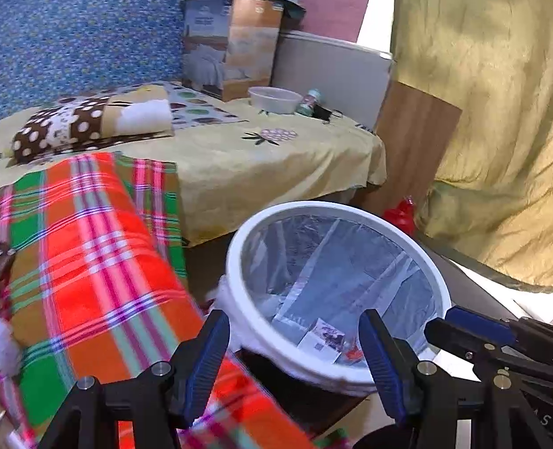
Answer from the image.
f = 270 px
Query: What depth does the camera see point column 388, row 133 at (millimetres)? Return JSON.
Result: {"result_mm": 960}
Query: I'm trying to tell which is farther from the camera, the red-green plaid blanket at column 90, row 261 or point column 458, row 318. Return JSON.
Result: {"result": "red-green plaid blanket at column 90, row 261"}
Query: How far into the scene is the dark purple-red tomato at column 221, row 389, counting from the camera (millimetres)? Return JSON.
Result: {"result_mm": null}
Query: Guess how far point column 252, row 387 is from the lens. Measure in millimetres. Return JSON.
Result: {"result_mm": 164}
Query: Where in the image can you see a white bowl? Return JSON.
Result: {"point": [274, 99]}
